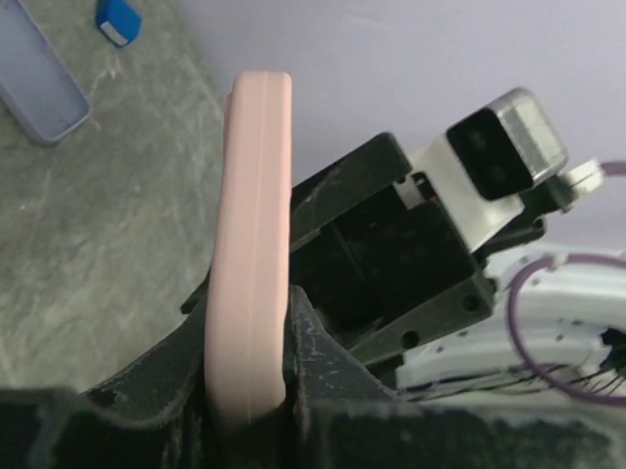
Which of these is closer to the viewer: the spot at (595, 218) or the pale pink phone case at (254, 236)?
Answer:
The pale pink phone case at (254, 236)
what is distance of the spot at (407, 76) to the camera
Round it.
Answer:
Approximately 0.73 metres
quick q: the spot at (625, 74) farther from cam than the spot at (108, 361)? Return a boolean.
Answer:
True
what depth is the spot at (245, 123) at
Round it.
Answer:
Approximately 0.11 metres
What is the depth value of the spot at (197, 211)? Round it.
Answer:
Approximately 0.61 metres
Is the spot at (321, 391) less than 0.2 metres out from the lens? Return a boolean.
Answer:
True
